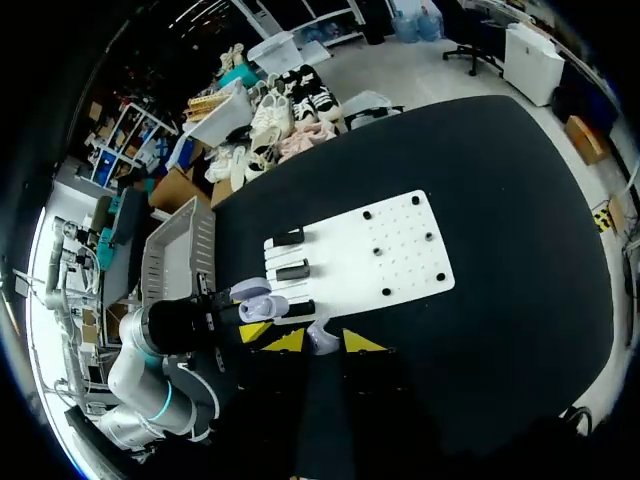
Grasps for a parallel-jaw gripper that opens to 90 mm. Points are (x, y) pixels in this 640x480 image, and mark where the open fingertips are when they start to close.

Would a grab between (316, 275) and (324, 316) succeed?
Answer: No

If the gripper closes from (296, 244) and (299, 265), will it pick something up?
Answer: No

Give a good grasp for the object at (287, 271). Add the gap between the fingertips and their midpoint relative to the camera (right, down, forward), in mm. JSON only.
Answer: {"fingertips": [[297, 261], [301, 285]], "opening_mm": 40, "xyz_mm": [-41, 37, 343]}

